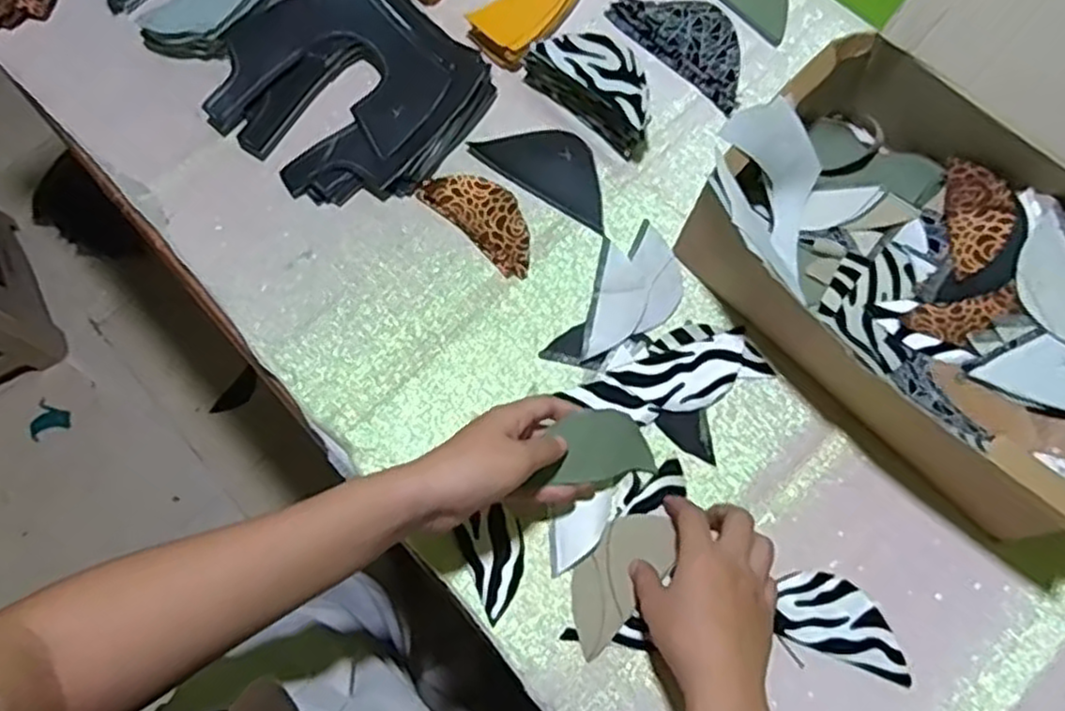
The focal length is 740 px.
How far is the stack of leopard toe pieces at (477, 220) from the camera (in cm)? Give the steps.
Endpoints: (424, 183), (527, 275)
Actual span ≈ 11.3 cm
Apparent span = sqrt((527 - 424)^2 + (275 - 183)^2) = 138 px
Distance from the camera = focal length * actual span / apparent span = 740 * 11.3 / 138 = 60.6 cm
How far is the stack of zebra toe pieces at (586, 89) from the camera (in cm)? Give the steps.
Endpoints: (526, 56), (647, 149)
Actual span ≈ 12.9 cm
Apparent span = sqrt((647 - 526)^2 + (149 - 56)^2) = 153 px
Distance from the camera = focal length * actual span / apparent span = 740 * 12.9 / 153 = 62.4 cm
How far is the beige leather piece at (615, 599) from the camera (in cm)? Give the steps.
Endpoints: (669, 517), (575, 627)
Actual span ≈ 9.9 cm
Apparent span = sqrt((669 - 575)^2 + (627 - 517)^2) = 145 px
Distance from the camera = focal length * actual span / apparent span = 740 * 9.9 / 145 = 50.5 cm
